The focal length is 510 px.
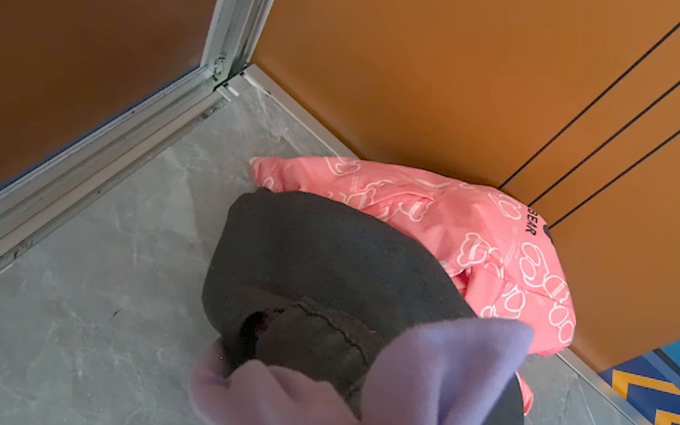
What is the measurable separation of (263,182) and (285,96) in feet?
0.463

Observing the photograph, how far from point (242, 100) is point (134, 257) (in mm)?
212

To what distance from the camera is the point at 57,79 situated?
1.502 ft

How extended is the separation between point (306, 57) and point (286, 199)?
235 mm

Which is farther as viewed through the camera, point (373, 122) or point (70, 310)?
point (373, 122)

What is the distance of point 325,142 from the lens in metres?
0.619

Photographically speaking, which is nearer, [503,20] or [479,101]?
[503,20]

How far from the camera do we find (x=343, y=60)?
59.6cm

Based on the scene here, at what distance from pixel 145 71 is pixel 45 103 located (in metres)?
0.113

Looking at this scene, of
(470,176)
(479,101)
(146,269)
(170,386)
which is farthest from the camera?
(470,176)

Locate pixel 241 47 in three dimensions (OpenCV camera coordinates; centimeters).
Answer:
(-11.0, -18.1, 63.4)

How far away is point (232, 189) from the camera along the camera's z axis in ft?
1.749

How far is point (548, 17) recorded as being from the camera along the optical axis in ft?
1.467

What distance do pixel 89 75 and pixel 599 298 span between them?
583 millimetres

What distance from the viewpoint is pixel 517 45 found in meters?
0.476

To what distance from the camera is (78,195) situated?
0.478 metres

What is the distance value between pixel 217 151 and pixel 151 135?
62 millimetres

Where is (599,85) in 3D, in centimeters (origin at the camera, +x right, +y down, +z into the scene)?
(24.5, -11.2, 45.3)

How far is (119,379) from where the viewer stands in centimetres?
41.1

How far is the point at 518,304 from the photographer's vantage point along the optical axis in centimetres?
44.6

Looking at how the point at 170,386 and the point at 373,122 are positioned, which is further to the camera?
the point at 373,122

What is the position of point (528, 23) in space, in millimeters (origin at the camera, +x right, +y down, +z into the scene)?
(176, -164, 459)

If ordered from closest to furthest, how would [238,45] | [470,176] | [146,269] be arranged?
[146,269]
[470,176]
[238,45]
